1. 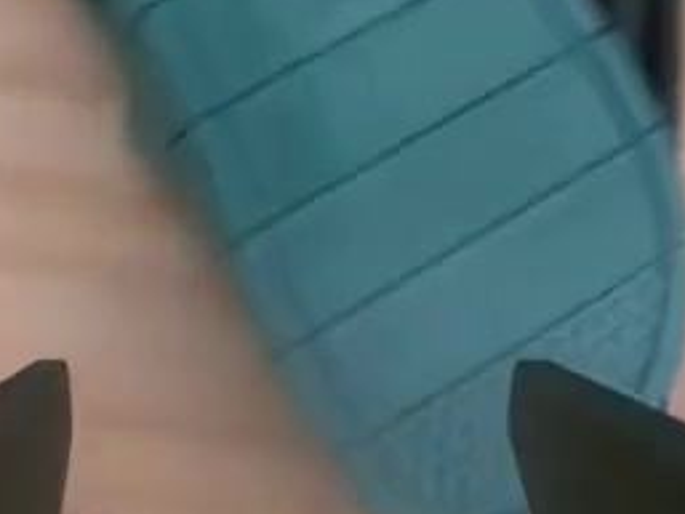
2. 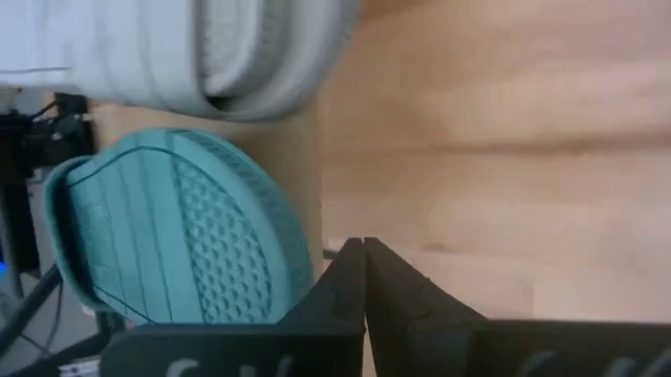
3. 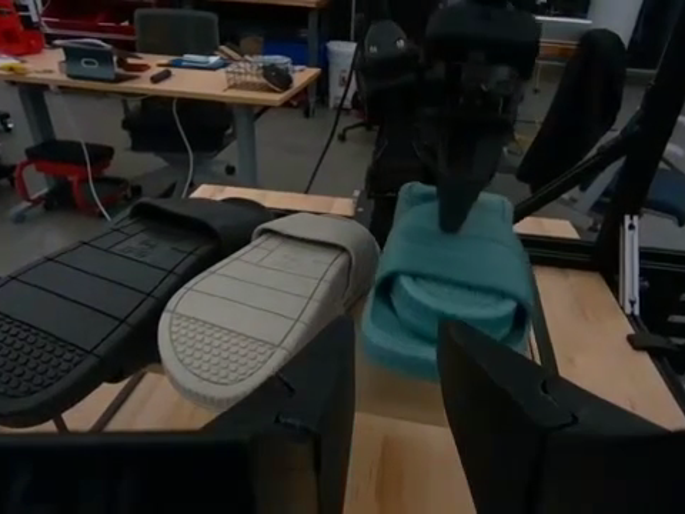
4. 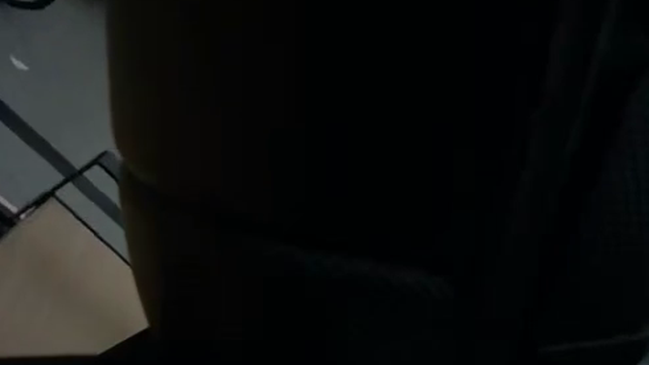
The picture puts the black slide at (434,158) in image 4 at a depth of 52 mm.
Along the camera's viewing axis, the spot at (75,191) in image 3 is 2699 mm out.
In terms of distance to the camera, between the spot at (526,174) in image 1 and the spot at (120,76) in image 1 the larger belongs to the spot at (120,76) in image 1.
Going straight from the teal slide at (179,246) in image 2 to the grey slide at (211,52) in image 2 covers 87 mm.
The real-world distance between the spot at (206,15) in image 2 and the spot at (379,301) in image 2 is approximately 138 mm.
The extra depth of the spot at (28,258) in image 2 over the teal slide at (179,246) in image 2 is 736 mm.
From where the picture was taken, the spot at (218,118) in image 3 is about 2647 mm away.
